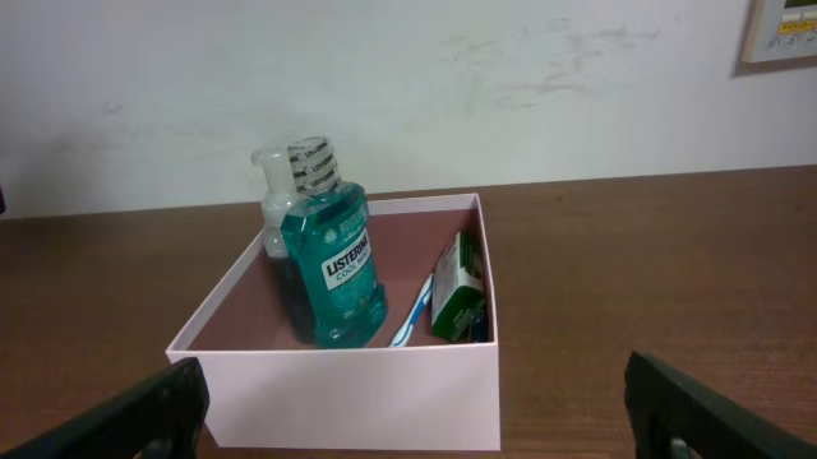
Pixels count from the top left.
[request] In which lateral direction, left or right, does the teal mouthwash bottle at [335, 260] sit relative to the gripper?
[reply] Left, judging by the image.
[request] Test item: indicate whether the green box at [455, 287] is located left or right of the gripper.
[reply] right
[request] 10 cm forward along the gripper axis — would that still leave it short of the green box at [455, 287]? Reply YES or NO.
[reply] YES
[request] How far would the fingers have to move in a straight line to touch the blue toothbrush at [411, 313]? Roughly is fine.
[reply] The gap is 28 cm.
